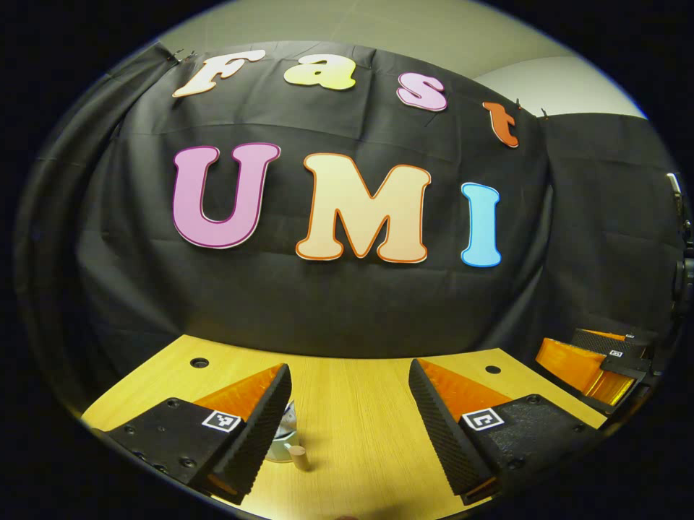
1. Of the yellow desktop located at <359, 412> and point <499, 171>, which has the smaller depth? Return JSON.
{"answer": "yellow desktop located at <359, 412>"}
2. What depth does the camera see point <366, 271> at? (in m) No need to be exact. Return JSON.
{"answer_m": 0.59}
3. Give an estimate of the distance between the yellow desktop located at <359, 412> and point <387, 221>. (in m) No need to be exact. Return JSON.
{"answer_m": 0.52}
